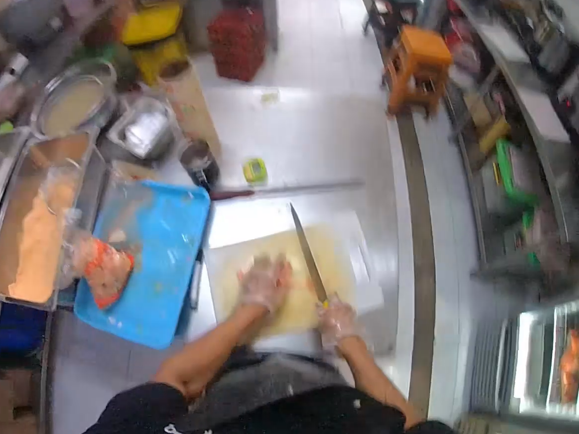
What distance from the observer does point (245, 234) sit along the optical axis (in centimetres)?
74.3

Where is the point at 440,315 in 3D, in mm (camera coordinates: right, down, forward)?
(829, 520, 1449)

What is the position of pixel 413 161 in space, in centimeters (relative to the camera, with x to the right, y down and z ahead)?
(78.7, -34.9, 178.4)

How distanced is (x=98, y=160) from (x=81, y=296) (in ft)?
1.29

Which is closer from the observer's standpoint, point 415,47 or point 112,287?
point 112,287

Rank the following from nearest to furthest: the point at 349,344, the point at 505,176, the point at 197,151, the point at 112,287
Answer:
the point at 349,344 → the point at 112,287 → the point at 197,151 → the point at 505,176

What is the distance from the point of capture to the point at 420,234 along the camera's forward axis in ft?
5.30

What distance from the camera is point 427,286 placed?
149.7 cm

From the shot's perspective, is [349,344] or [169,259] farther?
[169,259]

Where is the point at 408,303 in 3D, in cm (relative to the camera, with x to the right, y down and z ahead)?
(62.2, 43.8, 144.8)

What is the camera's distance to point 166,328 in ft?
1.99

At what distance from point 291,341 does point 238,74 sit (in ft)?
6.05

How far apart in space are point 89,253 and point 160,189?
9.85 inches

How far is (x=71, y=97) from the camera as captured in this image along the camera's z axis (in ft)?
2.57

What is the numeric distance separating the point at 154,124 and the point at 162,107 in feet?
0.21

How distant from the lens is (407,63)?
5.580 feet

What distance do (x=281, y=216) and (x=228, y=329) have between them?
0.35 m

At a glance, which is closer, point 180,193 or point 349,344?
point 349,344

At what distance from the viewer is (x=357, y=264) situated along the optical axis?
2.326 feet

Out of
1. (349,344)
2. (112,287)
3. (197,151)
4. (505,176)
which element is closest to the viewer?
(349,344)

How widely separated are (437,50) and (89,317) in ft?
6.76

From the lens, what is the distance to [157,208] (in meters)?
0.72

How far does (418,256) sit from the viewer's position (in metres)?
1.57
